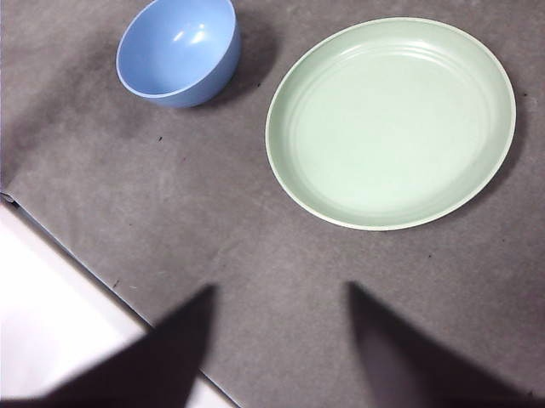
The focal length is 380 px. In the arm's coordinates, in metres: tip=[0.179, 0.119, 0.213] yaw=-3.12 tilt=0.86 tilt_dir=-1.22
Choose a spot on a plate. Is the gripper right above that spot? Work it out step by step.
Plate: pixel (391, 121)
Going straight down, the gripper lands at: (367, 342)
Gap right in the image ≈ 0.038 m
Gap up in the image ≈ 0.183 m
Image right, in the arm's axes = (cos(yaw), sin(yaw)) = (cos(-3.12), sin(-3.12)) = (-1.000, -0.022)
Image up, in the arm's axes = (-sin(yaw), cos(yaw)) = (0.022, -1.000)
Move = gap right × image right + gap up × image up = 0.038 × (-1.000, -0.022) + 0.183 × (0.022, -1.000) = (-0.034, -0.184) m
Target = tip + move = (0.179, 0.119) + (-0.034, -0.184) = (0.145, -0.065) m
Distance to move = √((-0.034)² + (-0.184)²) = 0.187 m
Lined up (within 0.02 m)? 0.187 ≥ 0.02, so no
